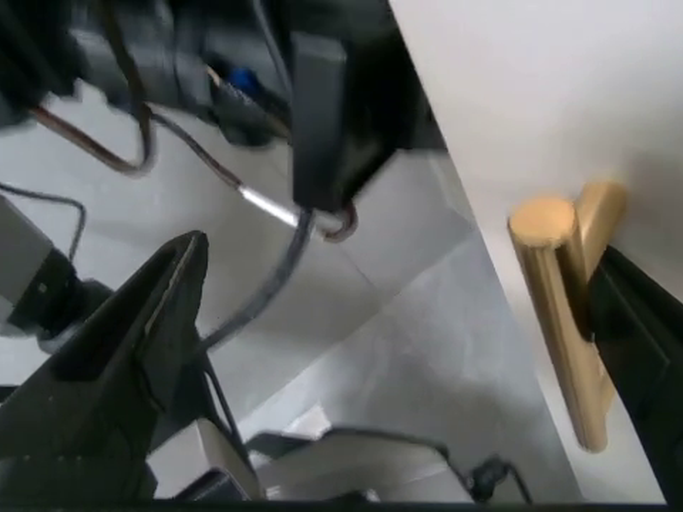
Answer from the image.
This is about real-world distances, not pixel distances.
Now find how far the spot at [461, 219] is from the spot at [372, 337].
About 29.2 centimeters.
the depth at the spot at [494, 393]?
About 75.9 centimeters.
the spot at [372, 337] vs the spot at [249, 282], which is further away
The spot at [372, 337].
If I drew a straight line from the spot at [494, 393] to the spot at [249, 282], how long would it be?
About 44.3 centimeters.
